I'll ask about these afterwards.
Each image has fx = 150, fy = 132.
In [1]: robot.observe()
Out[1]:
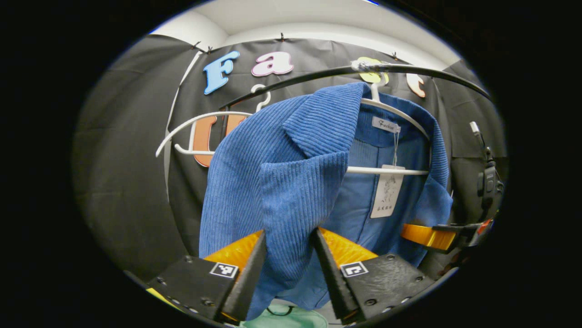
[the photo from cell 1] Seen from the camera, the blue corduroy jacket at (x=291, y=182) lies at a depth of 4.5 inches.
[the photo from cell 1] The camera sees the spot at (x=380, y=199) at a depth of 6.5 inches.
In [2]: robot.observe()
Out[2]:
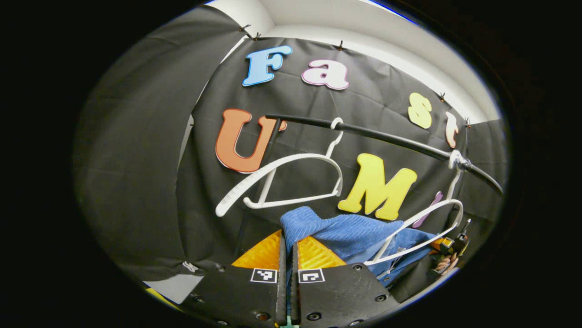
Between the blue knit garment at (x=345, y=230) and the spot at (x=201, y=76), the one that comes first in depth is the blue knit garment at (x=345, y=230).
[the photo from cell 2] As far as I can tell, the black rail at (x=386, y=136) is 7.7 inches from the camera.
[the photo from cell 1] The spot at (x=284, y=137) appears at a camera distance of 4.8 inches.
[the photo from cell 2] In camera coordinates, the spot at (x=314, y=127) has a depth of 21.3 inches.
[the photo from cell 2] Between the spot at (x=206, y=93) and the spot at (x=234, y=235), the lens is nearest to the spot at (x=206, y=93).
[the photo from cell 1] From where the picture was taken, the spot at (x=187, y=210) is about 24.8 inches away.
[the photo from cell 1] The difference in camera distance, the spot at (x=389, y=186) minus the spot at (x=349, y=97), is 1.8 inches.
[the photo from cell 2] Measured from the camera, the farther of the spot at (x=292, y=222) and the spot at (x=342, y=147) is the spot at (x=342, y=147).
